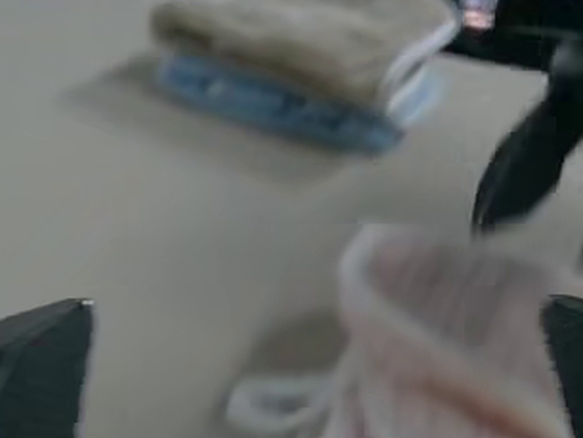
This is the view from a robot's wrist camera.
<question>Is the surface at column 367, row 113 out past 33 centimetres from the camera?</question>
<answer>Yes</answer>
<question>What's the depth of the surface at column 455, row 427 in this frame?</question>
<answer>Its depth is about 25.9 centimetres.</answer>
<question>What's the depth of the surface at column 471, row 400 in this frame?</question>
<answer>Its depth is about 26.9 centimetres.</answer>
<question>What's the distance to the surface at column 507, row 167 from the camera position?</question>
<answer>Close to 25.8 centimetres.</answer>
<question>Give the depth of the surface at column 85, row 375 relative to the camera.</question>
<answer>About 10.1 centimetres from the camera.</answer>
<question>Could you work out the distance between the surface at column 367, row 113 and the surface at column 478, row 280?</question>
<answer>~17.4 centimetres</answer>
<question>Estimate the camera's range to the surface at column 478, row 280.</question>
<answer>Maybe 34.0 centimetres.</answer>
<question>The surface at column 325, row 171: more than 100 centimetres from the lens or not?</question>
<answer>No</answer>
